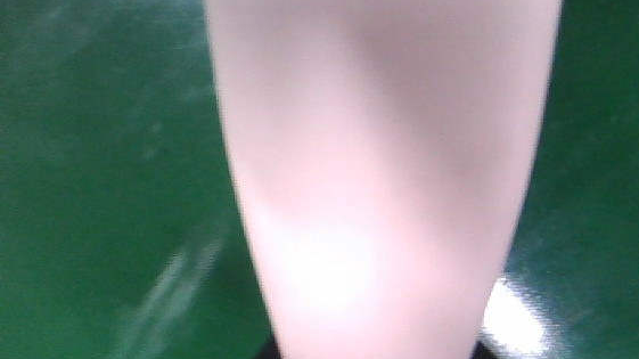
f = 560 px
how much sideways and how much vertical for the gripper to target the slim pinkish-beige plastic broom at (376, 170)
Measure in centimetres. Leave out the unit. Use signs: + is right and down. (0.1, -4.9)
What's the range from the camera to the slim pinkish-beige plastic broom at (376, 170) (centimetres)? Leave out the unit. 7.2
